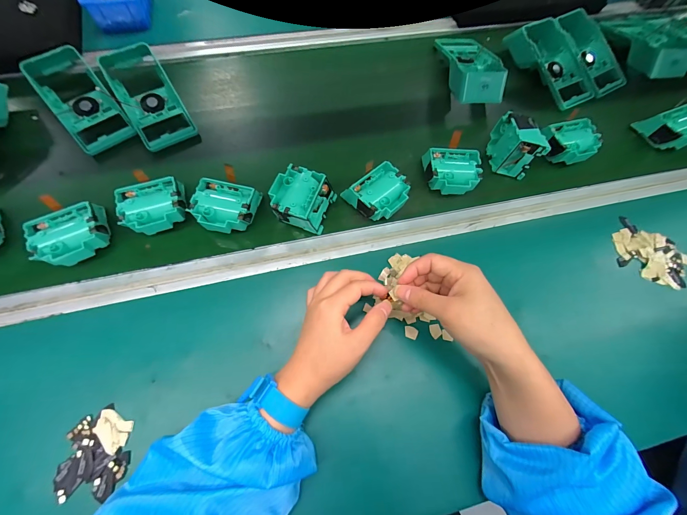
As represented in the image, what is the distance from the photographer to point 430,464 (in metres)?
0.33

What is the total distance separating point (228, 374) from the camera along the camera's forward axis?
34.2 centimetres

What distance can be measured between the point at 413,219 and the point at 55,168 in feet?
1.79

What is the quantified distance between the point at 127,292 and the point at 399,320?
0.34 metres

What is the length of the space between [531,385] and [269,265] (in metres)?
0.32

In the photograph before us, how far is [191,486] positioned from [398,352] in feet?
0.79

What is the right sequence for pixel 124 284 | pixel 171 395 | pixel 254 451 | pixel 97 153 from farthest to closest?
pixel 97 153 → pixel 124 284 → pixel 171 395 → pixel 254 451

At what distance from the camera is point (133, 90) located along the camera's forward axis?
0.53 metres

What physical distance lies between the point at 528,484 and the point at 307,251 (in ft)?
1.08

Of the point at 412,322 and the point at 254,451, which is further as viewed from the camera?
the point at 412,322

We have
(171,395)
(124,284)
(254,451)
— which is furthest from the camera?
(124,284)

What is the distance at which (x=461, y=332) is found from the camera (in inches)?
10.90

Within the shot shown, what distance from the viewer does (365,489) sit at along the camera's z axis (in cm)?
33.1

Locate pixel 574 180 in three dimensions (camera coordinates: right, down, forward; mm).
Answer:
(371, -123, 475)

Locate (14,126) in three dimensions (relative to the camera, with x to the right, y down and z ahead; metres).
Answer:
(-0.535, -0.214, 0.481)

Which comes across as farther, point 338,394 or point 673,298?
point 673,298

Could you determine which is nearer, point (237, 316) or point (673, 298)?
point (237, 316)

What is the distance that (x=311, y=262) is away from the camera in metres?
0.40

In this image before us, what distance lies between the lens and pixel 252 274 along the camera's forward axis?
388mm

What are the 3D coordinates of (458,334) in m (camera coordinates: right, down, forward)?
(0.109, 0.072, 0.279)

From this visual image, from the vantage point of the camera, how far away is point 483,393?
0.34 meters

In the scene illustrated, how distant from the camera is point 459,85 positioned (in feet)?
1.64

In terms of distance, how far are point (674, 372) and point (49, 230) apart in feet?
2.73
